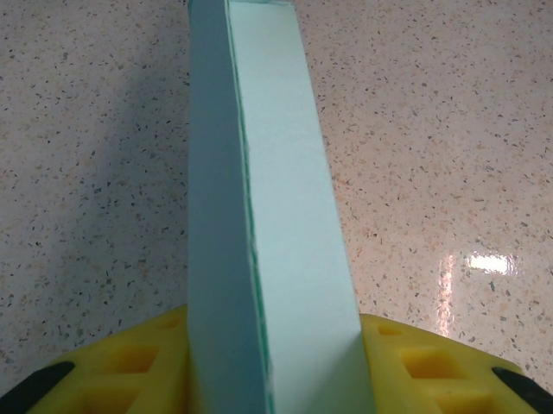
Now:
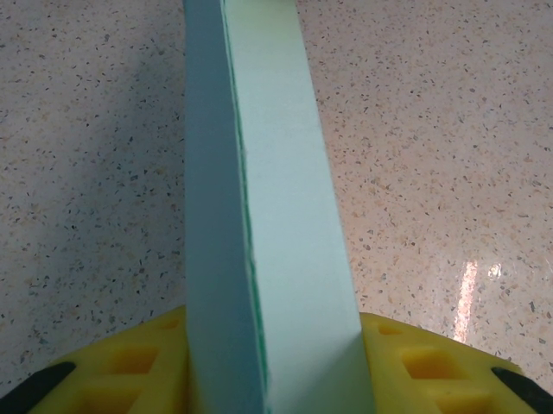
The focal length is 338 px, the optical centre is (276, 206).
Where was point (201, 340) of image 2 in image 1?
on the gripper
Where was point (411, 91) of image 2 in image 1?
[366, 89]
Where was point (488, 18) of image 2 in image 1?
[435, 16]
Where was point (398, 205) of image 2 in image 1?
[359, 199]
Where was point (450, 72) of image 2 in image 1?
[402, 68]
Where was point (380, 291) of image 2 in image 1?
hidden
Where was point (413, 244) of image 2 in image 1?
[375, 235]
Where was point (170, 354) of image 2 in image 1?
on the gripper
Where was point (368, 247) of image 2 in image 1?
hidden
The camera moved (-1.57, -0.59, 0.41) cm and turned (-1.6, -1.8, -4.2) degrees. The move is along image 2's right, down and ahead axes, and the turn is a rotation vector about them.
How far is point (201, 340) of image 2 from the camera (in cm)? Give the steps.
Match in image 1: it moves with the camera, so can't triangulate
Depth ≈ 7.1 cm
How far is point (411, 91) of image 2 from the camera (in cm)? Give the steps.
Match in image 1: (366, 89)
Lens distortion: small
Without the rotation = (366, 89) rotated by (1.6, 1.8, 4.2) degrees = (387, 85)
Disparity in x = 387 - 411 = -24 px
Pixels from centre = 387 - 276 = 111 px
Depth = (focal length * move right - pixels from centre * move ahead) / disparity = (338 * (-1.57) - 111 * 0.41) / (-24) = (-530.66 - 45.51) / (-24) = -576.17 / (-24) = 24.0 cm
